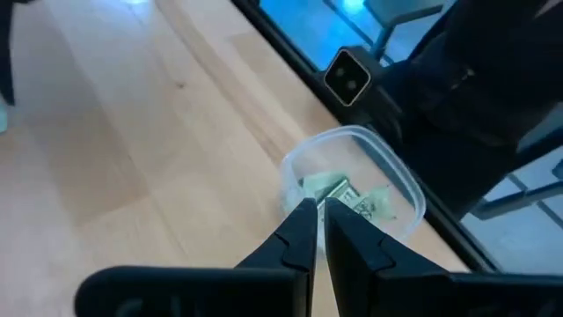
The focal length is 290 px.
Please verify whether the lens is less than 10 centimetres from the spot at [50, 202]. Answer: No
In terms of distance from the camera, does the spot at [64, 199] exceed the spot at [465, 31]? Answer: No
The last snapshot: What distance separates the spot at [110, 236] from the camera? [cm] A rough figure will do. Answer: 17
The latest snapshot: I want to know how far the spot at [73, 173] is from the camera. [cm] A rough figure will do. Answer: 19
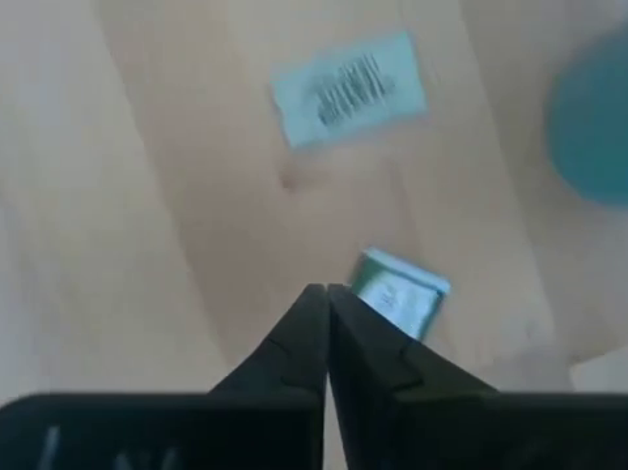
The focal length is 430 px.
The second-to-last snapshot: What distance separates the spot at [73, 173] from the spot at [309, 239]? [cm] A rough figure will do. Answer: 19
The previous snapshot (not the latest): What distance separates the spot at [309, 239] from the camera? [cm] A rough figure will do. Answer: 7
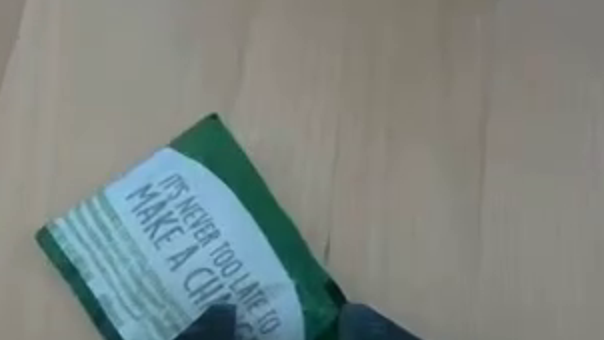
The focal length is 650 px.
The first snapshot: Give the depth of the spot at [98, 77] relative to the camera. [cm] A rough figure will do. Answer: 23
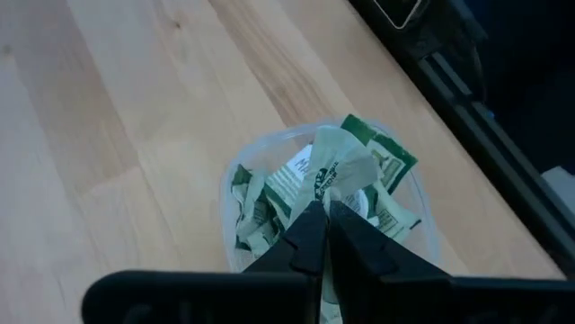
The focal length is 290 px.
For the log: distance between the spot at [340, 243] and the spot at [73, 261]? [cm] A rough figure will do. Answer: 17
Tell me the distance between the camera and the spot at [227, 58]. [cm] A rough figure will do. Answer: 21
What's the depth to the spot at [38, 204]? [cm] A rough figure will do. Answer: 18
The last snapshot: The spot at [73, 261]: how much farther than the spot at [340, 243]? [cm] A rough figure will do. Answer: 8
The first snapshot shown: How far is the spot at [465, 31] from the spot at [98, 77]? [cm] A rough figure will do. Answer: 68
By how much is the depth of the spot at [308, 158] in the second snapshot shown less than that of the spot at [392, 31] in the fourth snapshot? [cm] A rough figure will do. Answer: 3
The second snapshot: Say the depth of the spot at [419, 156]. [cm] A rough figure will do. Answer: 18
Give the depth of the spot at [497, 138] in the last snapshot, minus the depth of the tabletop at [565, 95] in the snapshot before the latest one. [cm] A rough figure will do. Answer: 7
